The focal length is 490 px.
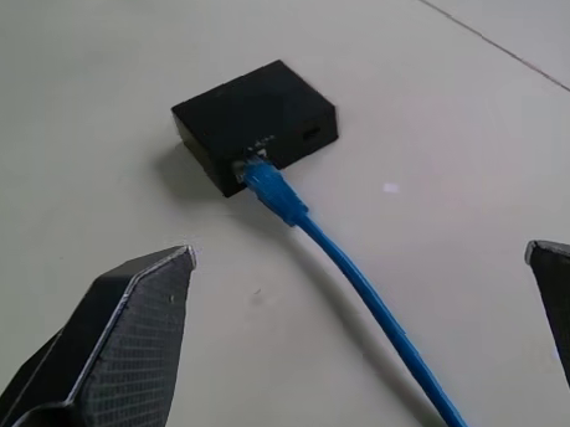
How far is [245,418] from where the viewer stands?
0.133m

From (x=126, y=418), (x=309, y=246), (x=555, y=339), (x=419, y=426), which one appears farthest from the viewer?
(x=309, y=246)

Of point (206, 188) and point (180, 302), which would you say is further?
point (206, 188)

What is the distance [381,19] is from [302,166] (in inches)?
4.85

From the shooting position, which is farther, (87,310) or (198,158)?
(198,158)

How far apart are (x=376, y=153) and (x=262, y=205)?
5.3cm

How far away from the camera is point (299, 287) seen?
0.539 ft

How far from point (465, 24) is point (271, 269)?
18.3 centimetres

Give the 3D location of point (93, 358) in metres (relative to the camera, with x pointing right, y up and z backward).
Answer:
(-0.024, -0.018, -0.062)

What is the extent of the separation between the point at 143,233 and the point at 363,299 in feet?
0.291

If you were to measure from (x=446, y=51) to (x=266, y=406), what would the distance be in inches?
7.73

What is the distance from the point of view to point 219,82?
24.9cm

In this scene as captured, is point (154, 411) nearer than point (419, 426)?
Yes

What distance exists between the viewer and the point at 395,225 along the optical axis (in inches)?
6.93

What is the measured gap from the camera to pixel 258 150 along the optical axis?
0.192 m

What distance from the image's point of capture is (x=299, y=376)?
0.468 ft

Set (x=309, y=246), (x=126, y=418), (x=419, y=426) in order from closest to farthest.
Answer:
(x=126, y=418), (x=419, y=426), (x=309, y=246)

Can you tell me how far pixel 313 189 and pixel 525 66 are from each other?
0.127m

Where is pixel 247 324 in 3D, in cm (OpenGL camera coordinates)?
(-1.2, -3.6, -15.7)

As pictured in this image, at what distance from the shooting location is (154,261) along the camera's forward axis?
3.39 inches

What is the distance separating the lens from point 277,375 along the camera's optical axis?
143mm

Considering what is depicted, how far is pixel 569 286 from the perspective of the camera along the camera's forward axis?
8.2 cm

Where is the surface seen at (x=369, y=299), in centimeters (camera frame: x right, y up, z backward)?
(2.7, -2.8, -15.3)
